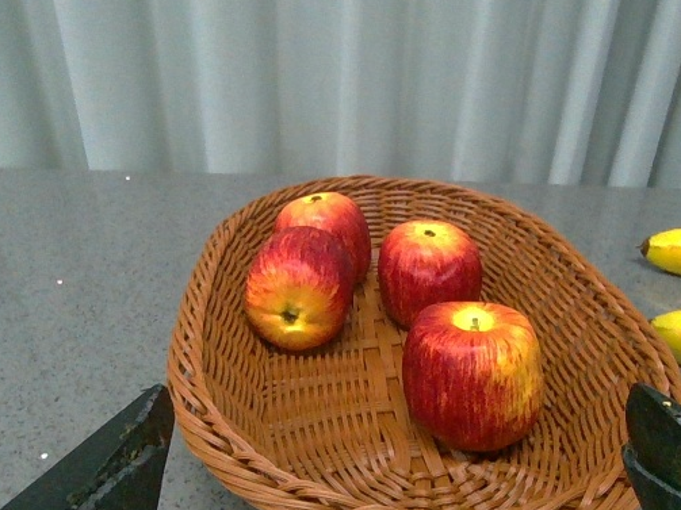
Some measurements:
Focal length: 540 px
What depth does the camera see pixel (528, 380) at (mm)?
239 mm

What is the direct line distance between pixel (107, 150) and pixel (405, 468) (mm)?
578 mm

Tell me how far into the scene pixel (565, 129) sits, measured from the camera. Answer in mm.
643 mm

Distance of pixel (48, 363) from the lens (mm)?
341 mm

Is it pixel (107, 150) or pixel (475, 437) that's farther from the camera?
pixel (107, 150)

Which is nearer to us in this shot, pixel (213, 69) or pixel (405, 468)?
pixel (405, 468)

Estimate, in the real 3D scene, the distance from pixel (48, 363) to pixel (475, 437). Answer in mm.
268 mm

